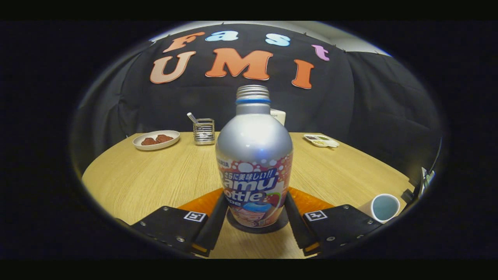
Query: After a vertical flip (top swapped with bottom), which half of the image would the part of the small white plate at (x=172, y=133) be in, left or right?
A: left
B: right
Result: A
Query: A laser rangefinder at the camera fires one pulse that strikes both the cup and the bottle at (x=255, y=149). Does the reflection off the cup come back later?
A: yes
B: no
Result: A
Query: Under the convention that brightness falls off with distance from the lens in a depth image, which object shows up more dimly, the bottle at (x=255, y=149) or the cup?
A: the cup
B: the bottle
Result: A
